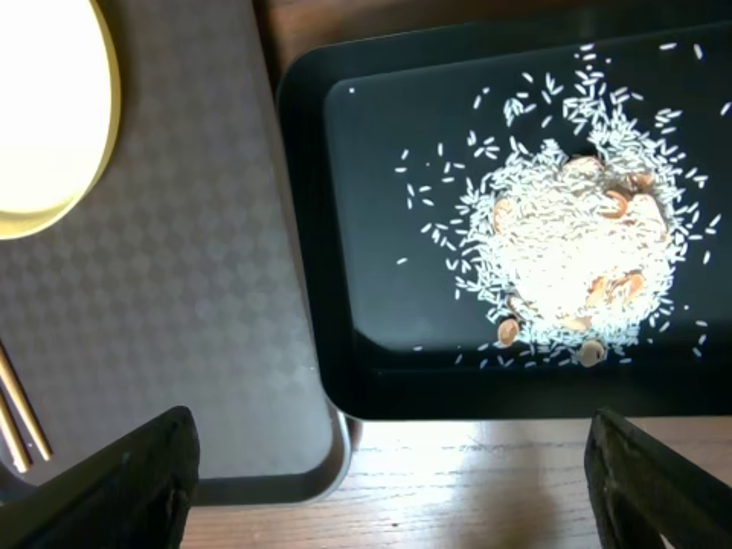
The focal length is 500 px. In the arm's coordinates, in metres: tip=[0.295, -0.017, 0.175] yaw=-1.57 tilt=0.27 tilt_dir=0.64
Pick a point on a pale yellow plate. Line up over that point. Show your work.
Pale yellow plate: at (9, 60)
Where the gripper would land: (442, 265)
Error right in the image ~ -0.249 m
Error up in the image ~ 0.113 m
Image right, in the arm's axes = (cos(yaw), sin(yaw)) = (cos(-1.57), sin(-1.57)) = (0.001, -1.000)
Image up, in the arm's axes = (-sin(yaw), cos(yaw)) = (1.000, 0.001)
Move = error right * image right + error up * image up = -0.249 * (0.001, -1.000) + 0.113 * (1.000, 0.001) = (0.113, 0.249) m
Target = tip + move = (0.295, -0.017) + (0.113, 0.249) = (0.408, 0.232) m
Distance to move = sqrt(0.113**2 + 0.249**2) = 0.273 m
Lined up before the move (within 0.02 m)? 0.273 >= 0.02, so no
